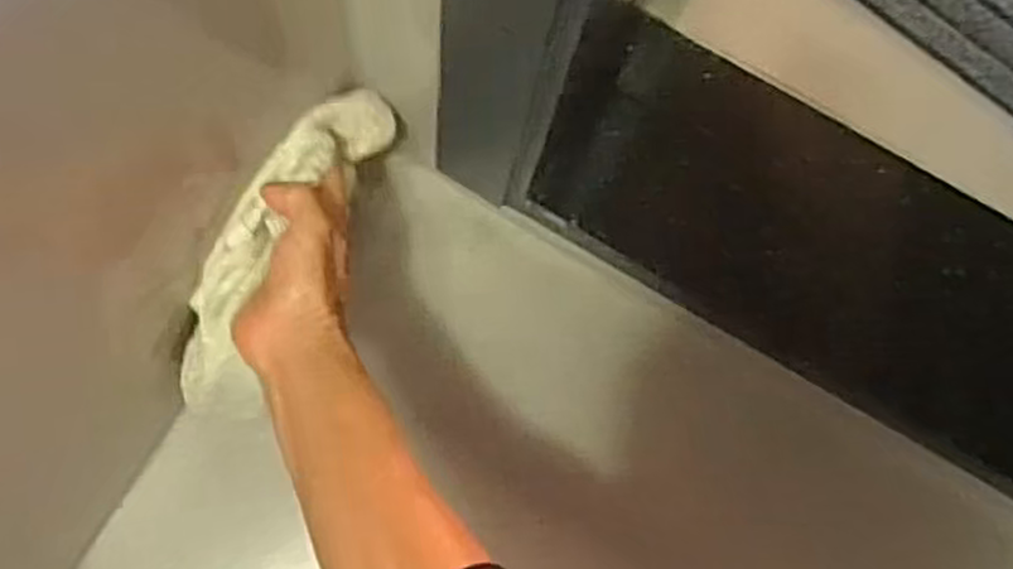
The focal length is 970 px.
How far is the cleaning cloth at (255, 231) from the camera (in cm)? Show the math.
Opposite edges: (360, 88), (188, 406)
Real size ≈ 20.9 cm
Size in the image = √((360 − 188)² + (406 − 88)²) = 362 px
Distance from the camera = focal length × real size ÷ size in the image = 970 × 20.9 ÷ 362 = 56.0 cm
